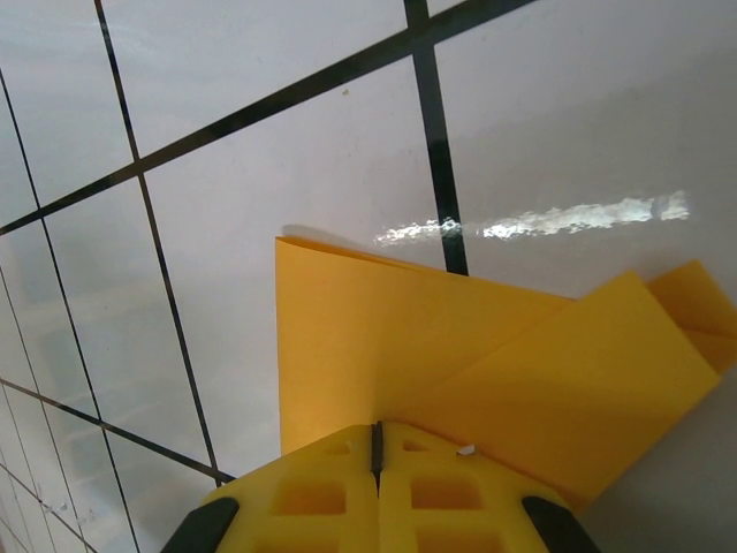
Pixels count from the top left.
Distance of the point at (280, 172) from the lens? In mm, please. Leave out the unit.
96
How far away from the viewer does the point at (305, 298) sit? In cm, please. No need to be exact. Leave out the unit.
10
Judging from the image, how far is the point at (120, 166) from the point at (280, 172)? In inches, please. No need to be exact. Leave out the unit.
3
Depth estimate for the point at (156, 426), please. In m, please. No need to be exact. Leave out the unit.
0.17
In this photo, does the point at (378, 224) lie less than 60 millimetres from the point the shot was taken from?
no
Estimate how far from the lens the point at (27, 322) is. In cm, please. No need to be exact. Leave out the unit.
26
